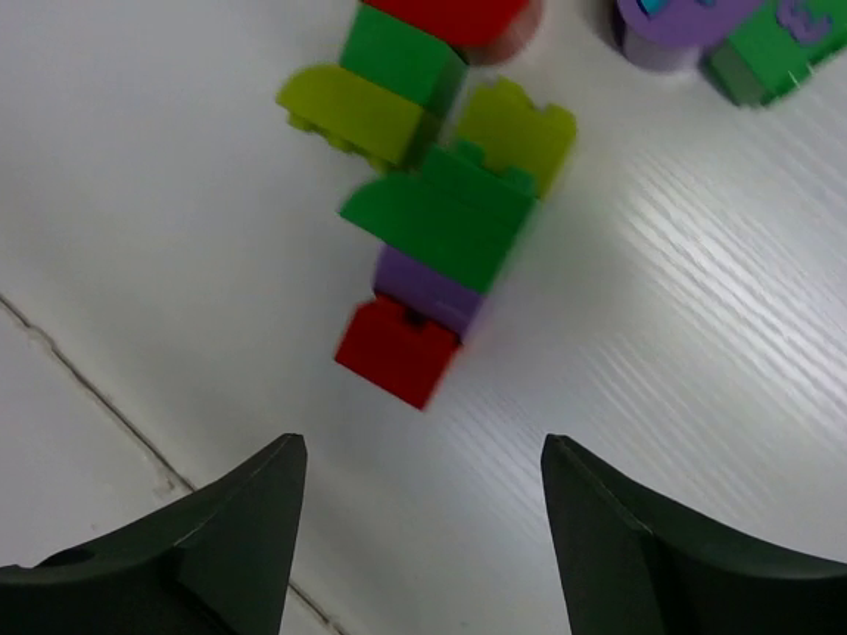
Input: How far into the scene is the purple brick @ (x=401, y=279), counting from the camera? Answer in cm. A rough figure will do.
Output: around 16 cm
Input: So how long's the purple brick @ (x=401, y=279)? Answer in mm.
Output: around 31 mm
